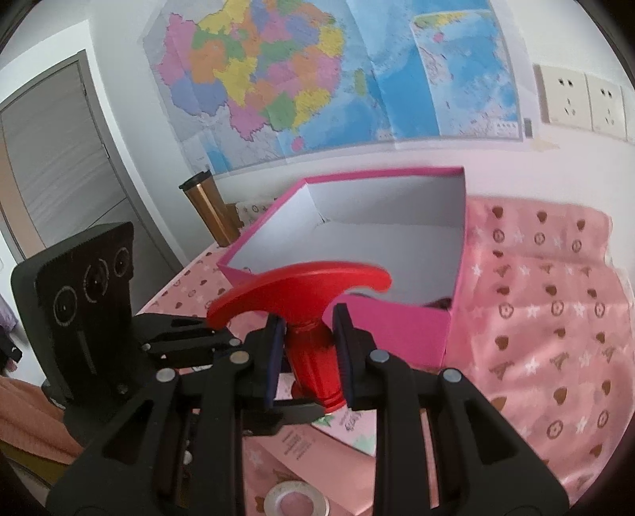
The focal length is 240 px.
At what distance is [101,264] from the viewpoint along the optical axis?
0.090 meters

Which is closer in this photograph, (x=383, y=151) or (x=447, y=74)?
(x=447, y=74)

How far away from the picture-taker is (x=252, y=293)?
0.101 meters

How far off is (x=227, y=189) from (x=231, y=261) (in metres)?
0.438

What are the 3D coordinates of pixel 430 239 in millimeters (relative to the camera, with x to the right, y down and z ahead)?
(188, -15, 340)

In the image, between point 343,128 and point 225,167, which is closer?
point 343,128

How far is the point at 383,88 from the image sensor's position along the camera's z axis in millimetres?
292

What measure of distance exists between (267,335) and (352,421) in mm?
155

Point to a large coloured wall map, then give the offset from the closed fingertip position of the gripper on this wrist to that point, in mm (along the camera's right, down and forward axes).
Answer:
(317, 79), offset (15, -319, 209)

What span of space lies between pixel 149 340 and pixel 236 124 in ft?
1.717

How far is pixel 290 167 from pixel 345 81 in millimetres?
229

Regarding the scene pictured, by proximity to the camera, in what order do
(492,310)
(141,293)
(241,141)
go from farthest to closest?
(141,293) > (241,141) > (492,310)

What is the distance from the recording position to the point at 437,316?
14.8 centimetres

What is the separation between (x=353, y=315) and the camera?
0.206 meters

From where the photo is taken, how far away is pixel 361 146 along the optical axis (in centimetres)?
38.2

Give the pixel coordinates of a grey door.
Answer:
(52, 167)

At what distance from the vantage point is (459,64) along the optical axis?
0.204 m

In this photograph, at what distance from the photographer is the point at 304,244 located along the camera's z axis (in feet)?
1.503

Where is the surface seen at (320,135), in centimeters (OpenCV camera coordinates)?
(2.3, -20.7, 41.1)
